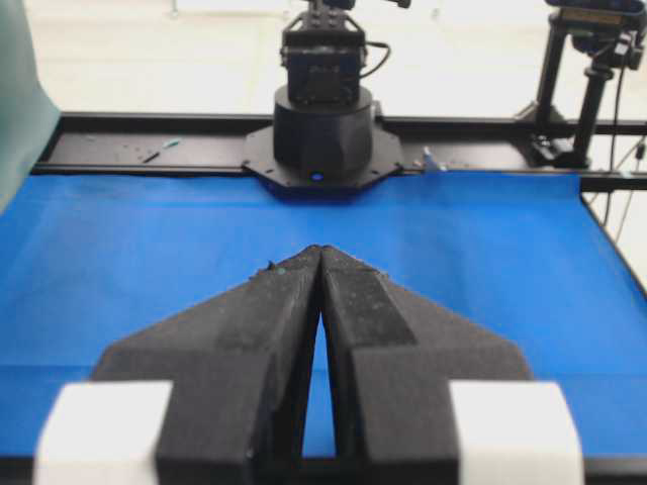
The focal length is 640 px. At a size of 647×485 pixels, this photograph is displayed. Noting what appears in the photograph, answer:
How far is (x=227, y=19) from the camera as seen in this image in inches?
140.20

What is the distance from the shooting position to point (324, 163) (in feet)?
2.499

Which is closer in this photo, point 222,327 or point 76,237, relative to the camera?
point 222,327

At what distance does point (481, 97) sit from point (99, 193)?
200.0 centimetres

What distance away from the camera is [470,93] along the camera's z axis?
251.2cm

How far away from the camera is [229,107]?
8.113 ft

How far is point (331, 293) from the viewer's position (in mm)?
126

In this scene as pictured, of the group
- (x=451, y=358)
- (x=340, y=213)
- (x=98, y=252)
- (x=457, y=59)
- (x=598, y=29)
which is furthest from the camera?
(x=457, y=59)

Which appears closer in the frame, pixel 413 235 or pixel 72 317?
pixel 72 317

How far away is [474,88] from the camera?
256.9 centimetres

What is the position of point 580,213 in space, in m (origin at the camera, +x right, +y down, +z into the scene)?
(0.312, -0.028, 0.745)

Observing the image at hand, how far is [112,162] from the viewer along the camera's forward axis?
84.3 cm

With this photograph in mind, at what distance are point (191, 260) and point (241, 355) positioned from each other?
1.892 ft

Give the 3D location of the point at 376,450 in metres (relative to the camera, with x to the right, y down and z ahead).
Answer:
(0.008, 0.028, 0.085)

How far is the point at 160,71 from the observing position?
2823 mm

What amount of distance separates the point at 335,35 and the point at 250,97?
187.8cm

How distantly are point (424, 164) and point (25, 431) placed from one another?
527mm

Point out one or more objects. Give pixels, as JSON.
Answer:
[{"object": "white end blocks", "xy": [109, 429]}]
